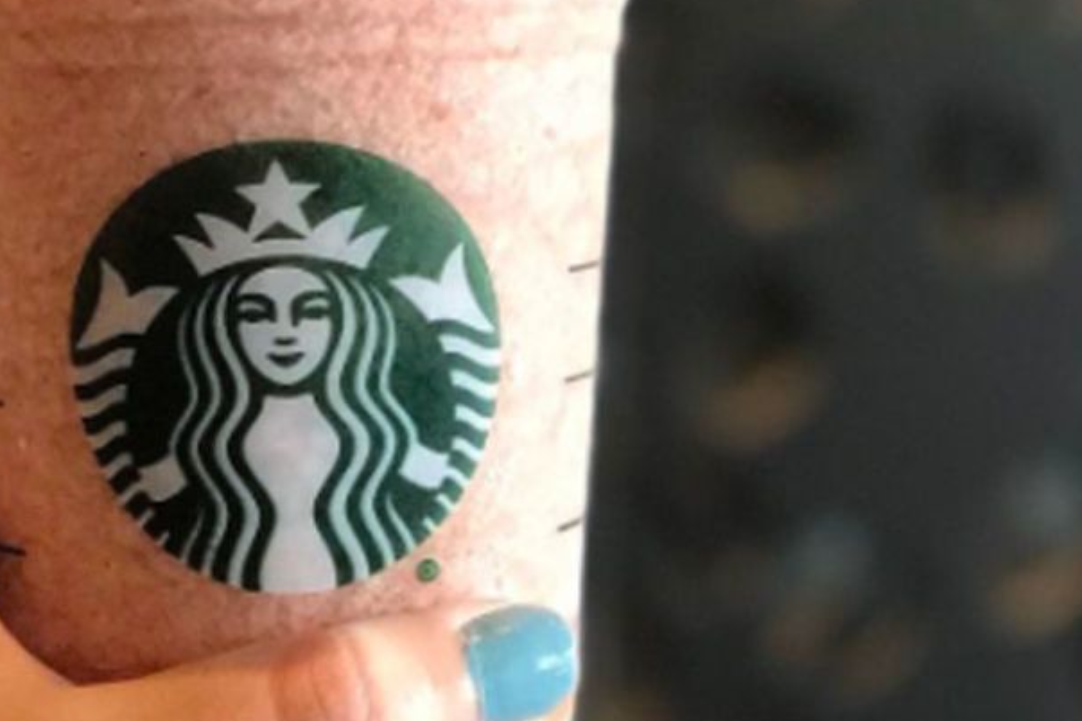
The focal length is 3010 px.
- How far away from the viewer does the starbucks logo located at column 287, row 361 sit? Measure in inches. Number only.
= 14.0
- What's the grasp width for the starbucks logo located at column 287, row 361? Measure in inches. Number only.
= 2.1
